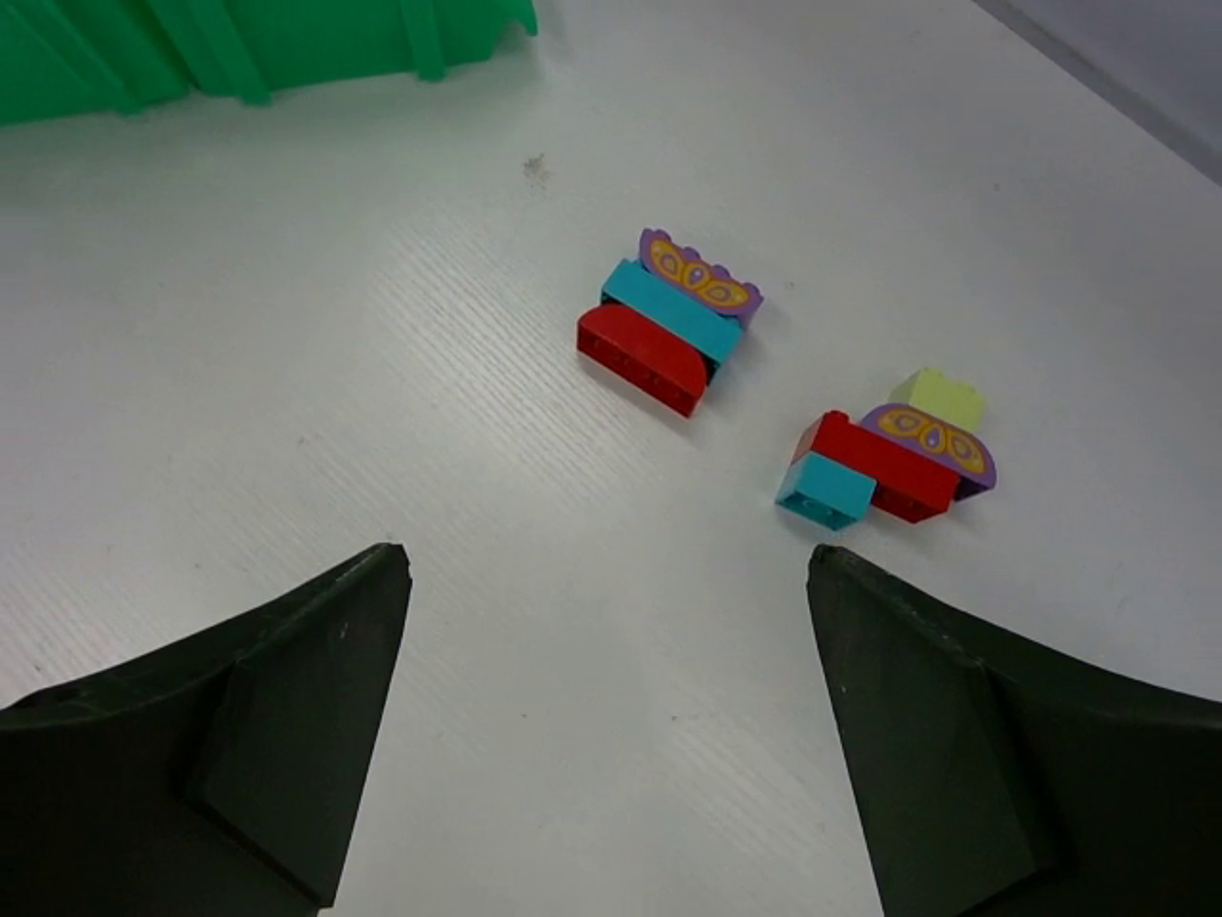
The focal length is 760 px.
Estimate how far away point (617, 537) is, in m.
0.335
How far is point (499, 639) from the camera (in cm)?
32.1
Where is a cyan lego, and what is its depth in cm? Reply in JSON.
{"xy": [825, 491], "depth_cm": 31.4}
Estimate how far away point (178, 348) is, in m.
0.346
